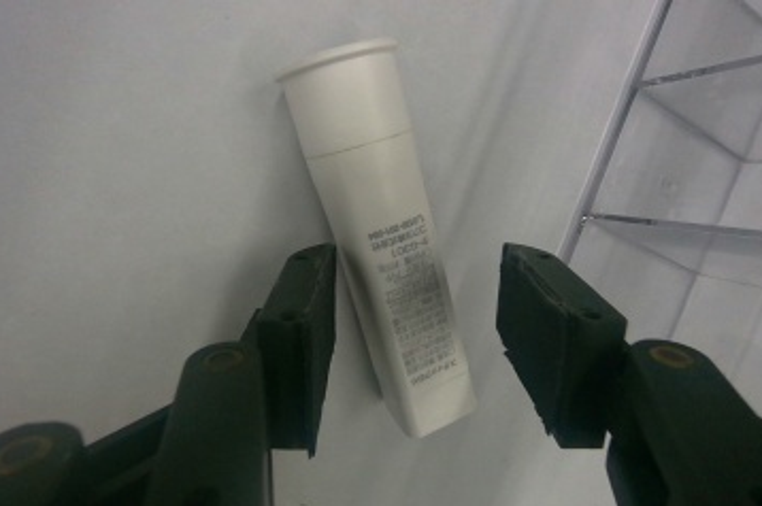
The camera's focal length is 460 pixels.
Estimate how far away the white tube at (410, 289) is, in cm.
10.6
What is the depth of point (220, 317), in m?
0.111
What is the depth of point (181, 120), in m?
0.102
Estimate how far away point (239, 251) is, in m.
0.110
